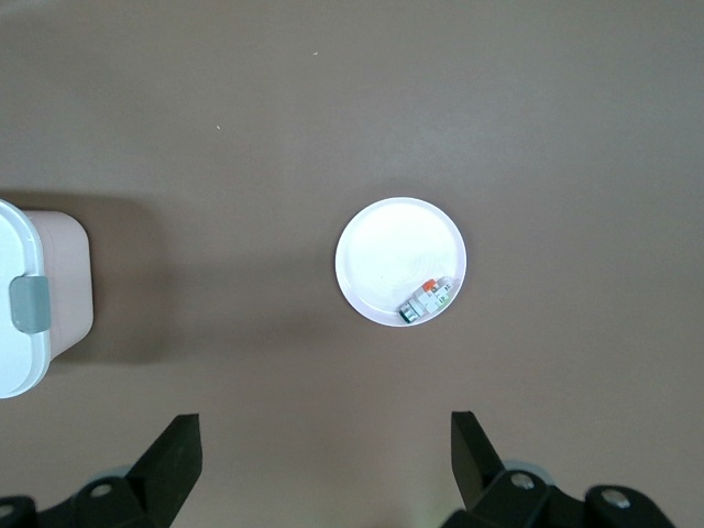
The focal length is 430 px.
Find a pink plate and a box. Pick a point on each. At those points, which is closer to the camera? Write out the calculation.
Pink plate: at (387, 253), depth ≈ 61.2 cm
Box: at (22, 298), depth ≈ 47.3 cm
Depths: 47.3 < 61.2
Closer: box
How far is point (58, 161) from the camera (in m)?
0.601
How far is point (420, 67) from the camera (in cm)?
57.1
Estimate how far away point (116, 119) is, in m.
0.590
